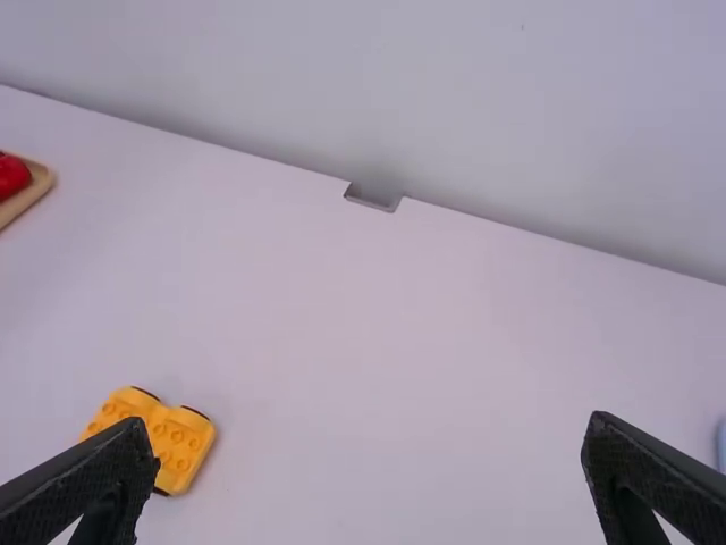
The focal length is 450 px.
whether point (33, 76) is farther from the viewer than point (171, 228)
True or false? true
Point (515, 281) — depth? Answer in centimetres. 45.0
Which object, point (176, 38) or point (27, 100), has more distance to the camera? point (27, 100)
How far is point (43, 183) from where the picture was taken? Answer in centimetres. 51.9
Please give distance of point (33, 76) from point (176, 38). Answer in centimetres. 31.2
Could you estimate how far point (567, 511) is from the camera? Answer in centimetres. 32.3
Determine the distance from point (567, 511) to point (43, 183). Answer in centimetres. 62.9
